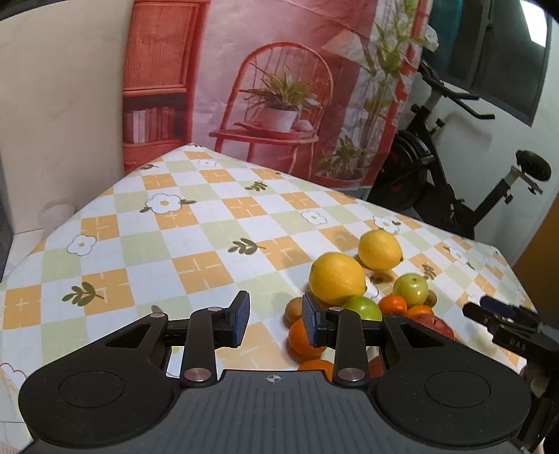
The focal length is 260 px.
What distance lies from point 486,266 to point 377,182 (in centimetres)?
110.9

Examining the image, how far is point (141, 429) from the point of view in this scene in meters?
0.038

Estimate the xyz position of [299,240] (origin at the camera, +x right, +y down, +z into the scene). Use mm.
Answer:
(36, 7, 373)

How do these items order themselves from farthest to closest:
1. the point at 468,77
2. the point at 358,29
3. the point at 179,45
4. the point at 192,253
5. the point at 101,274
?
1. the point at 468,77
2. the point at 358,29
3. the point at 179,45
4. the point at 192,253
5. the point at 101,274

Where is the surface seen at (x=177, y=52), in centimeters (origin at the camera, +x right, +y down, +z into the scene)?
(-27.0, -51.5, 56.2)

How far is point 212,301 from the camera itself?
0.849 ft

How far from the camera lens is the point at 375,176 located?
138.2 cm

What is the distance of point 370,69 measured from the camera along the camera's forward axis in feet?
2.961

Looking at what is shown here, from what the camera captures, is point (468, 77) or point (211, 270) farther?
point (468, 77)

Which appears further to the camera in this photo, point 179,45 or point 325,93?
point 325,93

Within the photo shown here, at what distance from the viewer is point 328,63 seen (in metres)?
0.811

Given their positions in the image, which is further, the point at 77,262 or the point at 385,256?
the point at 385,256

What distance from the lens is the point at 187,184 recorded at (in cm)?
43.1

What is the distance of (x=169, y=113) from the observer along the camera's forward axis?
0.673m

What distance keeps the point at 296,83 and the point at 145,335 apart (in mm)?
943

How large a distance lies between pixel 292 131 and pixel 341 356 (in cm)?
98.0

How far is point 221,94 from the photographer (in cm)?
72.4

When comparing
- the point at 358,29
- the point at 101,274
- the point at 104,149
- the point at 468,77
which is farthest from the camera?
the point at 468,77

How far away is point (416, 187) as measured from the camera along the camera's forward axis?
126.4 centimetres

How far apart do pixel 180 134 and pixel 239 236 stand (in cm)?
55.4

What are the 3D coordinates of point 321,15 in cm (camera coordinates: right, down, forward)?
(16.6, -77.2, 66.0)

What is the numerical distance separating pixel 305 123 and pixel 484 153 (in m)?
1.083

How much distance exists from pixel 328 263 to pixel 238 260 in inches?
4.35
